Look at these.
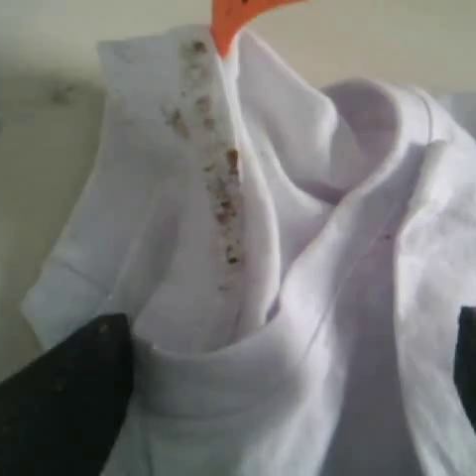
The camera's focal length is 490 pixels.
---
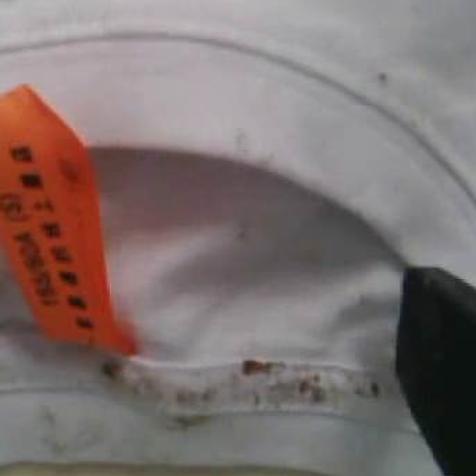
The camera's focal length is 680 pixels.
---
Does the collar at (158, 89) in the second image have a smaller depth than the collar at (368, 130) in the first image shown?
Yes
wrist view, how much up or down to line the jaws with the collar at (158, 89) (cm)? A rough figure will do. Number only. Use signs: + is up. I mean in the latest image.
4
